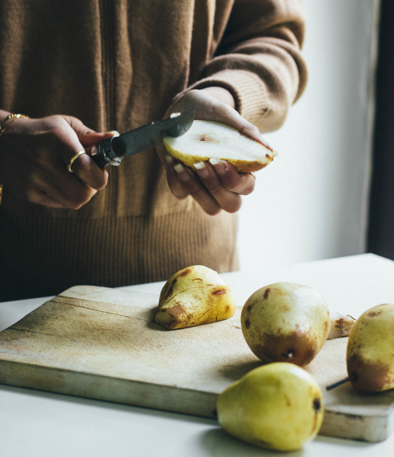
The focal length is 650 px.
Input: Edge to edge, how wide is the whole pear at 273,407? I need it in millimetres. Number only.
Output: 70
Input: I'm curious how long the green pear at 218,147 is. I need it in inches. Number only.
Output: 4.3
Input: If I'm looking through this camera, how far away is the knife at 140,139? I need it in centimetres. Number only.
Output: 61.6
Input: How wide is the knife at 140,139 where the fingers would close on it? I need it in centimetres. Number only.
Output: 2.1
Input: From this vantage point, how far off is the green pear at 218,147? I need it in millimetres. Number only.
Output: 616
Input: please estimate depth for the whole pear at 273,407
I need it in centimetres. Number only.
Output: 42.5
